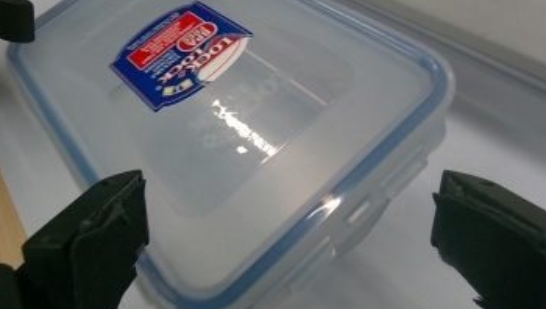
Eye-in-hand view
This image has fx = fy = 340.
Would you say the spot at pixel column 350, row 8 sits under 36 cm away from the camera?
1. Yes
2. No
1. Yes
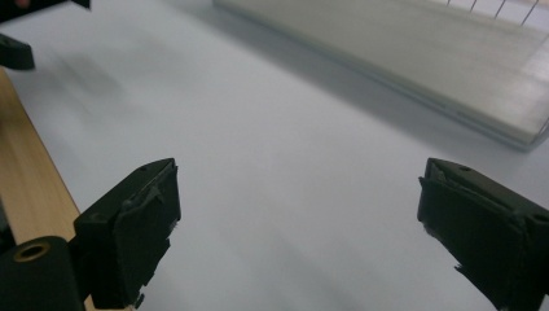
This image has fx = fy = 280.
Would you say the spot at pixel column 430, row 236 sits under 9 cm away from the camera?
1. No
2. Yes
1. No
